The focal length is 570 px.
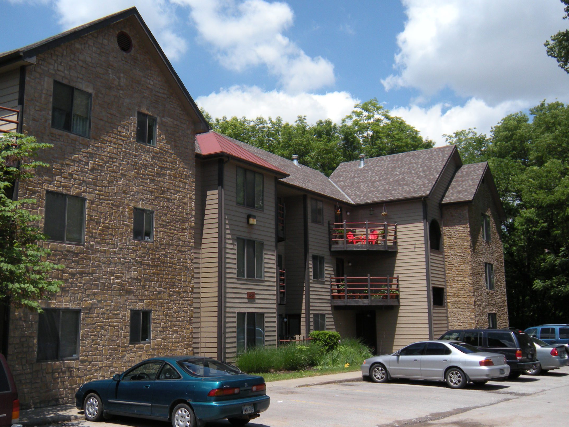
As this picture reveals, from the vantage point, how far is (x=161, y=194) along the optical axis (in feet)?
63.5

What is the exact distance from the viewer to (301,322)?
27.1 metres

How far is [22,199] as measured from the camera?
43.9 ft

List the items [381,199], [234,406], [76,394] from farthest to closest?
[381,199] → [76,394] → [234,406]

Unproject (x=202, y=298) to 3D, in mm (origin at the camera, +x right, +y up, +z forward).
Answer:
(-3097, -3208, 21747)

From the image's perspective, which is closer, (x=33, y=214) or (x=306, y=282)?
(x=33, y=214)

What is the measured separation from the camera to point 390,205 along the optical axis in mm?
31159

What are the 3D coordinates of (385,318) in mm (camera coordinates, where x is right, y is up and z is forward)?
(5272, -5480, 30025)

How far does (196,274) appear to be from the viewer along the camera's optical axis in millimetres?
22024

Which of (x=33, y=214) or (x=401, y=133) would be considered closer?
(x=33, y=214)

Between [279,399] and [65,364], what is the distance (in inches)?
227

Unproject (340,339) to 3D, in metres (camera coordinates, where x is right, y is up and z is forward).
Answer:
(2.73, -6.18, 28.30)

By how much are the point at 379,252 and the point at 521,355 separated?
11.0m

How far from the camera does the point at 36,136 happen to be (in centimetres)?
1540

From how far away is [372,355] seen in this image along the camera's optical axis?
92.3 feet

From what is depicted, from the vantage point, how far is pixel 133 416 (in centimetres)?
1156

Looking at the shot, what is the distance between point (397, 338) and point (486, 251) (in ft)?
27.2

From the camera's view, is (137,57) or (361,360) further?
(361,360)

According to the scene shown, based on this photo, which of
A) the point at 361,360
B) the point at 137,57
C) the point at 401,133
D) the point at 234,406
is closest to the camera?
the point at 234,406

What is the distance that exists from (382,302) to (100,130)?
1696cm

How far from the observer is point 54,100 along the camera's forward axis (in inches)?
637

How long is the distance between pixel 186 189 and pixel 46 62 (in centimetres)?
649

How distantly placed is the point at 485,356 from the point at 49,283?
12831mm
